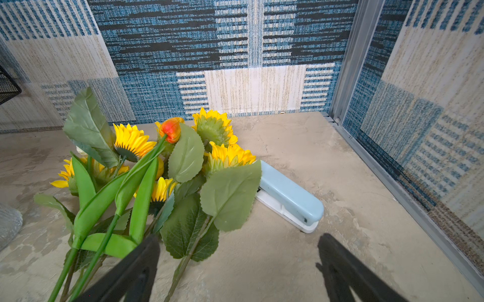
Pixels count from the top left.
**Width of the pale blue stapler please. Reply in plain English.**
Probably around 4.7 centimetres.

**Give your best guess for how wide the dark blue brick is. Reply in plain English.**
This photo doesn't show any dark blue brick.

